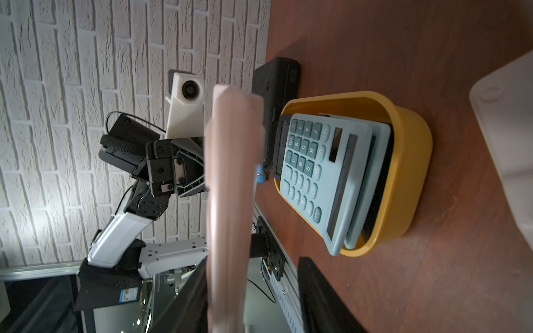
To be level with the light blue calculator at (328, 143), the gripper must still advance 5 inches.
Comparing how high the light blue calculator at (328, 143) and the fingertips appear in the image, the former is higher.
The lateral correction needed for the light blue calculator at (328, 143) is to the right.
